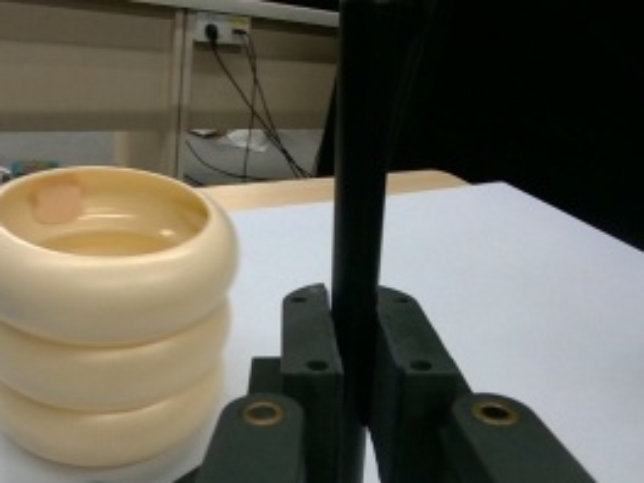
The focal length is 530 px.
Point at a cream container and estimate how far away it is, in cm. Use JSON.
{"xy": [135, 384], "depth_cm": 19.1}
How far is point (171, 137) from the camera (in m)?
1.672
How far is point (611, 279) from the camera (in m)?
0.480
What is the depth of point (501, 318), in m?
0.389
